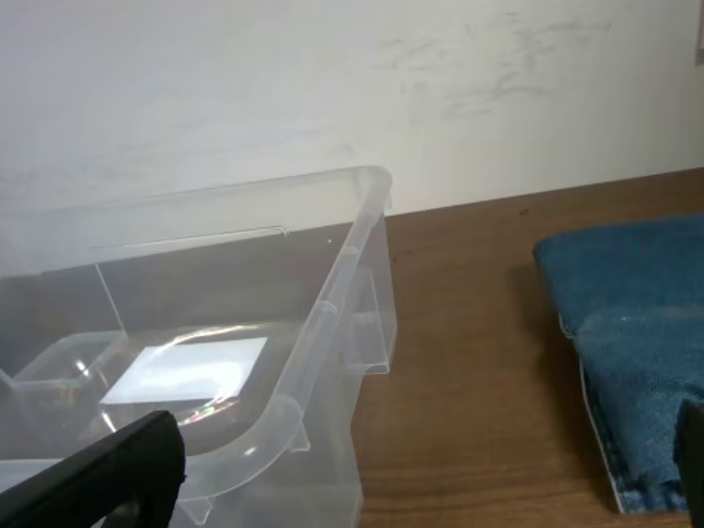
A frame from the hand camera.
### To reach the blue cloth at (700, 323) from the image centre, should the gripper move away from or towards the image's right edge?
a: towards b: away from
a

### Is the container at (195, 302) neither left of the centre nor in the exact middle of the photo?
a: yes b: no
b

